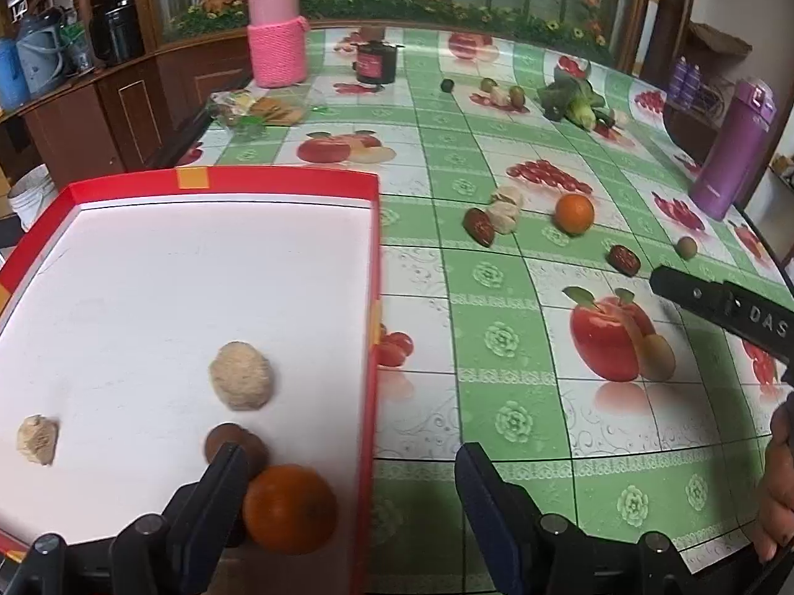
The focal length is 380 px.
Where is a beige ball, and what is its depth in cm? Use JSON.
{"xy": [241, 376], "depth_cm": 15.6}
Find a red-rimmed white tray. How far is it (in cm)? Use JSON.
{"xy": [294, 181], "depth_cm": 24.5}
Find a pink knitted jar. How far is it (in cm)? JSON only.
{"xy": [277, 29], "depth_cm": 35.9}
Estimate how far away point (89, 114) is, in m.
0.952
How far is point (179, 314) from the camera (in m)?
0.199
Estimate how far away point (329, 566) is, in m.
0.133
